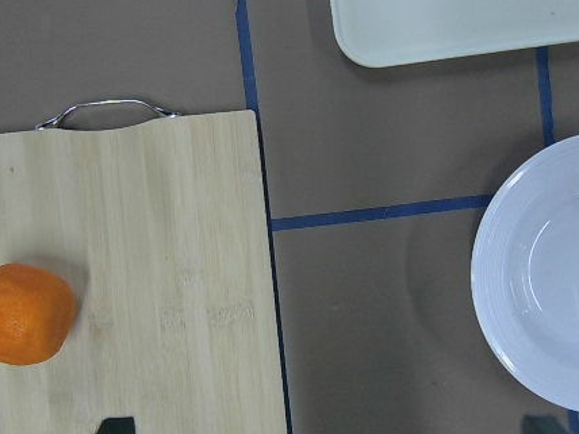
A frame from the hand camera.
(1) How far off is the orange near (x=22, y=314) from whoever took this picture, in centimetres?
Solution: 43.1 cm
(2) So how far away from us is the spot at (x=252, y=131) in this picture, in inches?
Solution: 19.9 in
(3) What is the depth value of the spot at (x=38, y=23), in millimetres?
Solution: 504 mm
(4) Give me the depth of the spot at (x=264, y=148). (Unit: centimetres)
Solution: 51.4 cm
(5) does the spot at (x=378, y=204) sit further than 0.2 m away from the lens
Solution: yes
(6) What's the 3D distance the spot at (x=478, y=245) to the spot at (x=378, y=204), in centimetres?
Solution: 8.5 cm
